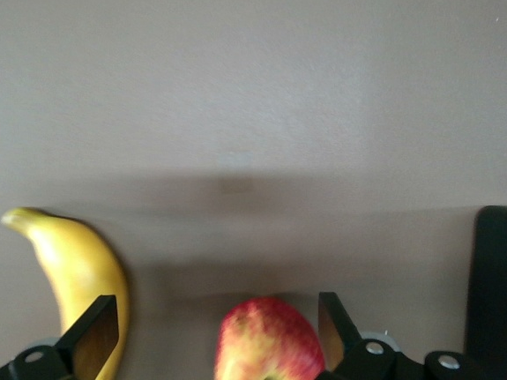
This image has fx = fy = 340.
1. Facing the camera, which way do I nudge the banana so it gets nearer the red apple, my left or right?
Left
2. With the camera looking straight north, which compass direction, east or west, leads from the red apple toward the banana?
West
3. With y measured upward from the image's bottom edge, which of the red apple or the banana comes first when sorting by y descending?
The banana
